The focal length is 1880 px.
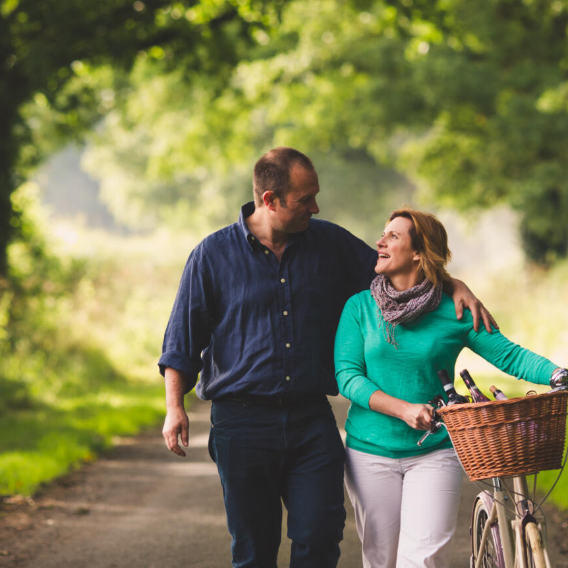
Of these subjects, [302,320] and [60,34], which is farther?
[60,34]

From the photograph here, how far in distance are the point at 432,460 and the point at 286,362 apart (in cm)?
84

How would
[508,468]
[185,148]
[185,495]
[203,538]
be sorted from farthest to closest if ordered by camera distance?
[185,148]
[185,495]
[203,538]
[508,468]

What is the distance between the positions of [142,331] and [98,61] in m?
9.06

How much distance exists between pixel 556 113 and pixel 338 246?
1612 inches

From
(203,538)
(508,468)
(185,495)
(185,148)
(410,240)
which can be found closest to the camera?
(508,468)

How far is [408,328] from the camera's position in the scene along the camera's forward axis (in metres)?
7.84

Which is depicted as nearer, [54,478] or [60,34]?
[54,478]

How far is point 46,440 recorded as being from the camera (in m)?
19.8

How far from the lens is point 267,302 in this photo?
326 inches

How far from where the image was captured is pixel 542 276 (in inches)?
2004

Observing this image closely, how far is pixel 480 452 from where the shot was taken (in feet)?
21.8

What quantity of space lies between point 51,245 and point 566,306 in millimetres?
9670

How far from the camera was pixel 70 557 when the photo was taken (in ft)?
41.1

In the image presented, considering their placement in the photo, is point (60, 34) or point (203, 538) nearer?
point (203, 538)

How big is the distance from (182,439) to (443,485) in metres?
1.20

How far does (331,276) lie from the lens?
8.68 meters

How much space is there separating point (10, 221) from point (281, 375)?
1834cm

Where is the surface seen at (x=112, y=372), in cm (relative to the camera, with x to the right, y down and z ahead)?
(-285, 147, 3130)

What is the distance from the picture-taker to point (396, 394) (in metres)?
7.81

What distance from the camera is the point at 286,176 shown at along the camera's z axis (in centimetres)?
816

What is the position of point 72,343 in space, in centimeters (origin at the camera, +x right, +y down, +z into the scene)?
(-346, 98, 3091)

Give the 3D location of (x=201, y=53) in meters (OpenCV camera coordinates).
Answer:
(-1.39, -3.91, 31.91)
